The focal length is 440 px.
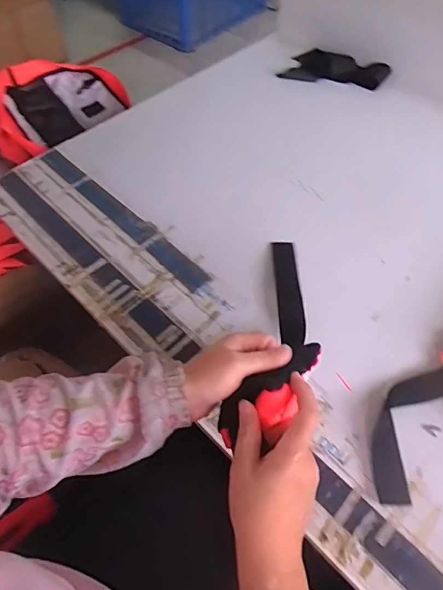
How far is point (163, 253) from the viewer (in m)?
0.726

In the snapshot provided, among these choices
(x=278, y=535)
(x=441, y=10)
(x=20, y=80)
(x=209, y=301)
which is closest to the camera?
(x=278, y=535)

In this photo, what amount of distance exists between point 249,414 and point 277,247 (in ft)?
1.227

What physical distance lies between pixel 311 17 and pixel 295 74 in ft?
0.757

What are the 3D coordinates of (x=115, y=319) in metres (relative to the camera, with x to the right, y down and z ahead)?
(-0.158, 0.035, 0.656)

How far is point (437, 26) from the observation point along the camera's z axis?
0.971 m

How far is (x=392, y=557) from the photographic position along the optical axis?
1.631 ft

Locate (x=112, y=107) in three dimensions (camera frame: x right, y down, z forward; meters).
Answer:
(-0.293, -0.502, 1.123)

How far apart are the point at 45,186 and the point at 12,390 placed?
0.547 metres

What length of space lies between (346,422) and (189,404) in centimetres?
26.0

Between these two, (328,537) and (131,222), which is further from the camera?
(131,222)

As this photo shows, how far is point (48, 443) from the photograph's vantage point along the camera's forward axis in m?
0.396

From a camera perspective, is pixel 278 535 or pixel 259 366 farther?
pixel 259 366

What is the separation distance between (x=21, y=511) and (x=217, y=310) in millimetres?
634

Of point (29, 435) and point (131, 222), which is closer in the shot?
point (29, 435)

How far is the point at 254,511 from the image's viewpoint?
14.45 inches

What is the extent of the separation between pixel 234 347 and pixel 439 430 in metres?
0.310

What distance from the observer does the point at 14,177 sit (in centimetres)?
83.5

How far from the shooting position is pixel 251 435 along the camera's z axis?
404 mm

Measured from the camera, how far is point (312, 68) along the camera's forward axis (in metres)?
1.064

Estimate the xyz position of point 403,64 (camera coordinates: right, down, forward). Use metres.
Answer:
(0.448, -0.567, 1.034)

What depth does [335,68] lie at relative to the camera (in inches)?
41.40

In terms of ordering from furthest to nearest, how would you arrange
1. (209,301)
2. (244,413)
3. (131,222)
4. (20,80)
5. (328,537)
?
(20,80), (131,222), (209,301), (328,537), (244,413)
